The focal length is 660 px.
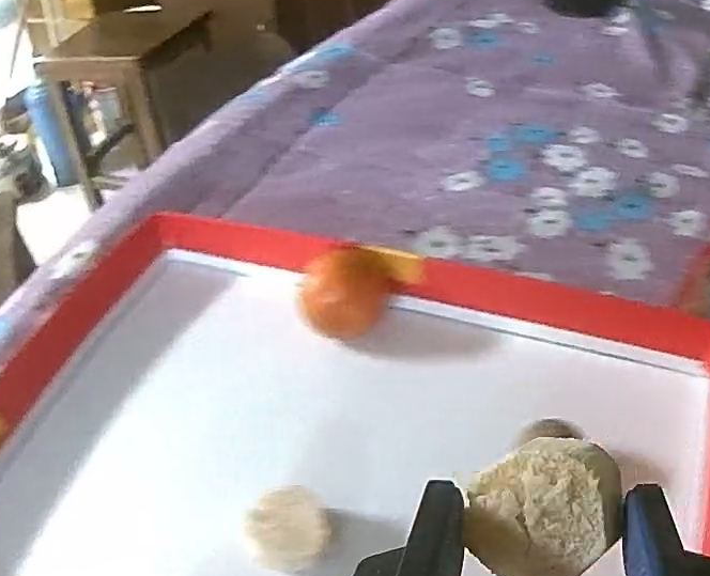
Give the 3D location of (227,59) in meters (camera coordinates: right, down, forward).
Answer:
(-0.285, -0.468, 1.304)

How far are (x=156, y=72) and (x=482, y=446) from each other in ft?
4.170

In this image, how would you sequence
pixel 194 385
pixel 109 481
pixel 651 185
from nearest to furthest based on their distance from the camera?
pixel 109 481 → pixel 194 385 → pixel 651 185

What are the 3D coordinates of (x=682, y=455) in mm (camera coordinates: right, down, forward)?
(113, 59, 204)

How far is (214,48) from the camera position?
1359mm

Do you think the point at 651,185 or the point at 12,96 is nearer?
the point at 651,185

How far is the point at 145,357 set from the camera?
27.2cm

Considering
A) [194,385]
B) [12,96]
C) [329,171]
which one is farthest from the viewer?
[12,96]

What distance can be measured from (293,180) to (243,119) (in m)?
0.067

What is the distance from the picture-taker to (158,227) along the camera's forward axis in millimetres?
315

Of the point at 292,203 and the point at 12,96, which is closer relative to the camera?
the point at 292,203

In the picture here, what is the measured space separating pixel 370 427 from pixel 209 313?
0.319 ft

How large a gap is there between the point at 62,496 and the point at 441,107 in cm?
30.7

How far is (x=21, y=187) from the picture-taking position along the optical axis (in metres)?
1.808

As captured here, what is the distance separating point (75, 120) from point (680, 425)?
1645 millimetres

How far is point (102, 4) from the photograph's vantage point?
6.222 ft

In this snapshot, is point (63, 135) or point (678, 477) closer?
point (678, 477)

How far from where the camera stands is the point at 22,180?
180.7 cm

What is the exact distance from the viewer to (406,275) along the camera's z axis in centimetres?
26.6

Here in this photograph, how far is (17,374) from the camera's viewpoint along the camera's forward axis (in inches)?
9.79

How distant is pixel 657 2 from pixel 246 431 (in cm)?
53.1

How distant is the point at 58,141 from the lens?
5.550ft

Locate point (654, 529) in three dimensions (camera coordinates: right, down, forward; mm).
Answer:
(47, 39, 92)
